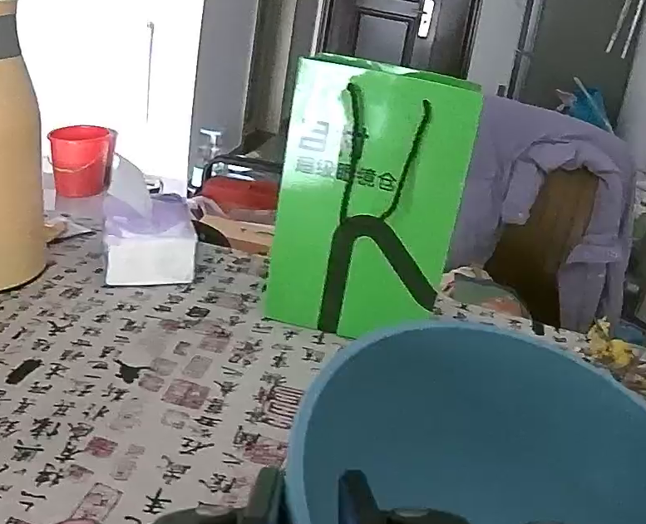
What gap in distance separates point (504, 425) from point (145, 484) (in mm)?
324

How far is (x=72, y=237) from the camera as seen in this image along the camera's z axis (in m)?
0.81

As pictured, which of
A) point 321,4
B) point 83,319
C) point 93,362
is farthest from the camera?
point 321,4

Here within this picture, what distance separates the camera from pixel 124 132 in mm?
3141

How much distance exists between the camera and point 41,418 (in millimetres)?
485

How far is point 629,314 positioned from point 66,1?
3.06 m

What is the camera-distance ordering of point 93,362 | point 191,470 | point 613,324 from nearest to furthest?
point 191,470 → point 93,362 → point 613,324

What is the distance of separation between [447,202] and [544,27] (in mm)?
2822

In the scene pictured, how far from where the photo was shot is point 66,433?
0.48m

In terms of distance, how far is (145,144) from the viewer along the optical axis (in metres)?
3.15

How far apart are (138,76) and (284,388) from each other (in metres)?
2.80

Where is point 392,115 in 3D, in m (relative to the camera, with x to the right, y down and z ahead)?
(0.067, -0.143, 0.589)

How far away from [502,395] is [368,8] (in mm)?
5169

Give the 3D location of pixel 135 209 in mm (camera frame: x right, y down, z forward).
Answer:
(-215, -63, 696)

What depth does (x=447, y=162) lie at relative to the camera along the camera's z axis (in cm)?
59.5

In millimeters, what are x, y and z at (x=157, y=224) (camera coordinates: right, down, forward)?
(-194, -46, 717)

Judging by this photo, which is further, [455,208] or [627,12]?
[627,12]

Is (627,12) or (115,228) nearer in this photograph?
(115,228)

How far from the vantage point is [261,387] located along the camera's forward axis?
22.82 inches

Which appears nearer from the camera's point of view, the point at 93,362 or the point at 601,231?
the point at 93,362

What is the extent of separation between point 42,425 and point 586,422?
0.44m

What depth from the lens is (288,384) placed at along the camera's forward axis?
0.59 meters

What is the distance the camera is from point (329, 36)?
199.06 inches
